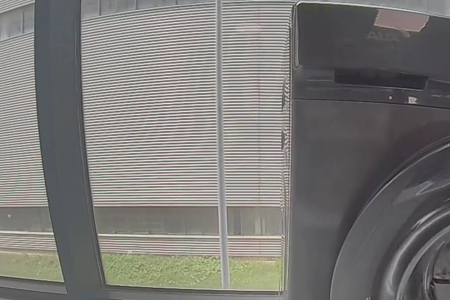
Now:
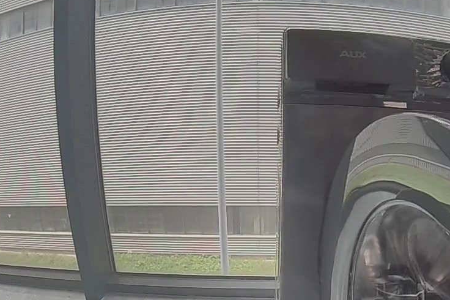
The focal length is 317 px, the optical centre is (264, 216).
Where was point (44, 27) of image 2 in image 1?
[29, 20]
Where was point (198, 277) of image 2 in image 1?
[194, 291]
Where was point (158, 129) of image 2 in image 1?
[149, 130]
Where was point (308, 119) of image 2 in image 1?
[321, 116]
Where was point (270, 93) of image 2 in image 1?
[273, 92]
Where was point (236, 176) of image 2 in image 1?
[237, 176]
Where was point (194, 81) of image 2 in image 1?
[190, 77]
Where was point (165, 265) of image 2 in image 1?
[159, 278]
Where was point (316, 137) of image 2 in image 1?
[335, 143]
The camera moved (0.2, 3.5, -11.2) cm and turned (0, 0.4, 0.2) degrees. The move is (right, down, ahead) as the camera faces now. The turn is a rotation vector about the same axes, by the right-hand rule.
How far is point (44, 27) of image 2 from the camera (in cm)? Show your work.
Same point in image 1: (29, 20)
Lens distortion: too large to triangulate
Depth ~ 100.8 cm
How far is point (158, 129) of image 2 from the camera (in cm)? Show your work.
Same point in image 1: (149, 130)
Lens distortion: too large to triangulate
Depth ~ 114.4 cm
